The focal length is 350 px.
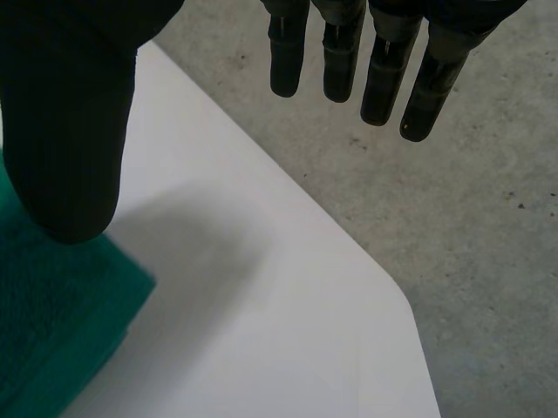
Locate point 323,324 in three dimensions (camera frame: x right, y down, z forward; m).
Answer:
(0.040, 0.100, 0.289)

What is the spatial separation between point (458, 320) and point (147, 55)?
0.626 m

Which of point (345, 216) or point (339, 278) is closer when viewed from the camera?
point (339, 278)

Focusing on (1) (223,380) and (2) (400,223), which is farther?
(2) (400,223)

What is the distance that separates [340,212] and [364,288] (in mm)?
158

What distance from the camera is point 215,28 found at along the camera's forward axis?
0.494 meters

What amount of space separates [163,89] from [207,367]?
0.361 meters

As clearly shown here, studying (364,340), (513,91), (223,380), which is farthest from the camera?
(513,91)

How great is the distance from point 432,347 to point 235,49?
57.9 centimetres

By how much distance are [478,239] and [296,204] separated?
284 millimetres

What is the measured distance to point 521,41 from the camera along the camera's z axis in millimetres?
424

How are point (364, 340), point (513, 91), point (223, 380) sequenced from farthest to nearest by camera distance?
point (513, 91) → point (364, 340) → point (223, 380)

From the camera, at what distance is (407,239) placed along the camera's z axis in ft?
1.753

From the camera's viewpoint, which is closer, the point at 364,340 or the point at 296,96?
the point at 364,340

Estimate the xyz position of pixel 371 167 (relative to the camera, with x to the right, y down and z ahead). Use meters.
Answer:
(0.143, -0.057, 0.511)

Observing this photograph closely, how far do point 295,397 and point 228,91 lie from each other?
1.423 ft

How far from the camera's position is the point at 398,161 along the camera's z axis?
0.500 m

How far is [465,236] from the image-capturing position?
0.514 meters

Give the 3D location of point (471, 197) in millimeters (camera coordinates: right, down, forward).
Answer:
(283, -13, 495)

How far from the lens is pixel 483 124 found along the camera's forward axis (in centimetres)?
46.3

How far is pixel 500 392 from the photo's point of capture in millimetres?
585

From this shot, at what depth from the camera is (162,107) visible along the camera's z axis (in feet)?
1.324

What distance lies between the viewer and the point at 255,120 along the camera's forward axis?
20.64 inches
